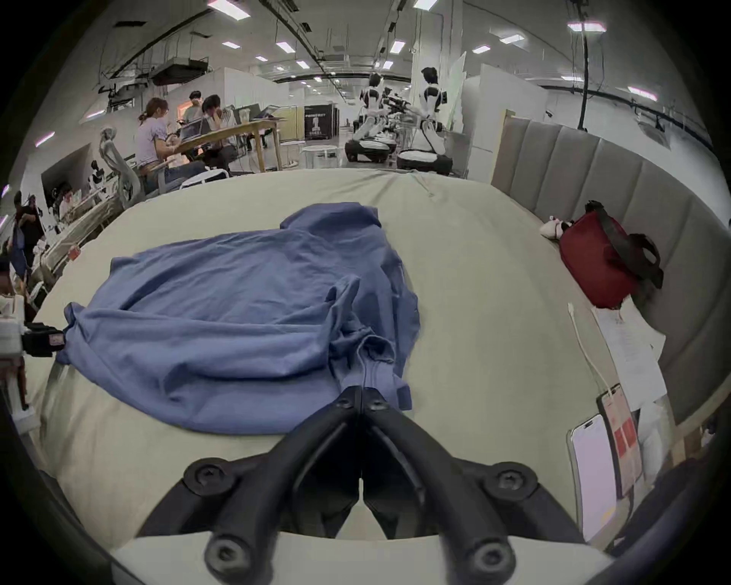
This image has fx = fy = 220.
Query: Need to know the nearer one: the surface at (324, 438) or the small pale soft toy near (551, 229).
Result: surface at (324, 438)
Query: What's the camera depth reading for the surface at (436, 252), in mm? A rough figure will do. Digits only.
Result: 336
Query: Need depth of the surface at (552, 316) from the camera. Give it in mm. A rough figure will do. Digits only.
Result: 244
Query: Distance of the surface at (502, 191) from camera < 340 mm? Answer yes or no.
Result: No
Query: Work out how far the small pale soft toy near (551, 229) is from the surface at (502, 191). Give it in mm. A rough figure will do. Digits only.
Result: 394
